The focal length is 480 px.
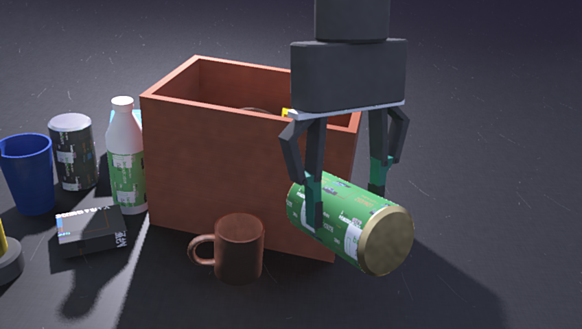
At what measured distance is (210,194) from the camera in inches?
27.90

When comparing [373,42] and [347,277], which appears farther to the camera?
[347,277]

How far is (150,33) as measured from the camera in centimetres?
167.8

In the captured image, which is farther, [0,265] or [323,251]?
[323,251]

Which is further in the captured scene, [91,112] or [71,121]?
[91,112]

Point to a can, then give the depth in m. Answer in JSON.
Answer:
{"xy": [73, 151], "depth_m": 0.780}

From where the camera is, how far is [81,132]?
773 millimetres

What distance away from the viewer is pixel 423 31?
204.4 cm

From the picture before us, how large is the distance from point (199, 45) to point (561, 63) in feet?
4.42

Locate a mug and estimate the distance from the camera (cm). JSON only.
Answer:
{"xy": [233, 254], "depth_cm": 63.4}

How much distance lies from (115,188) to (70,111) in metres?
0.43

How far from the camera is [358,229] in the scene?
39.9cm

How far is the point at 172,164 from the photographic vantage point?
2.289ft

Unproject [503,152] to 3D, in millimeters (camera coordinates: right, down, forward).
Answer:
(490, -28, 1098)

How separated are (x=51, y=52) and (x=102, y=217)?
0.92m

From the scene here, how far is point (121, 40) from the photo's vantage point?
1581mm

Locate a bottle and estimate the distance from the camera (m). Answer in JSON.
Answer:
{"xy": [126, 158], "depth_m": 0.728}

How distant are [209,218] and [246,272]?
0.394 feet

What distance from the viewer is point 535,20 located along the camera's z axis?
2.48m

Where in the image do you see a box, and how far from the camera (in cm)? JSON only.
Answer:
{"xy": [91, 231], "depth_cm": 69.3}

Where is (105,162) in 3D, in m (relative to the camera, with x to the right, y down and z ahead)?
(-0.356, -0.005, 0.913)
